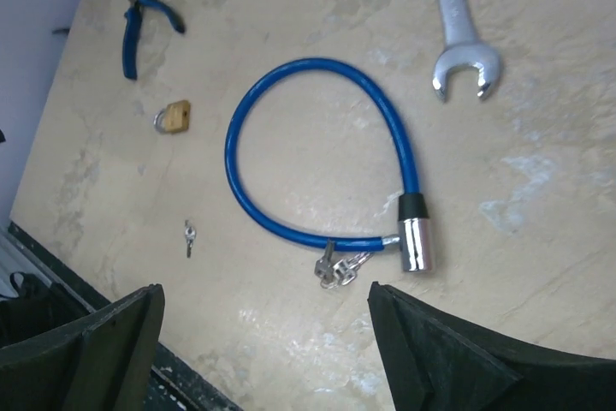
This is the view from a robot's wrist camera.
Which direction on screen, down or up, brings the small brass padlock to the tiny silvery metal key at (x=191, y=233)?
Down
are your jaws right of the tiny silvery metal key? Return a boolean.
True
Does moving the gripper forward 16 cm result in the fingertips passing the small brass padlock? Return a boolean.
False
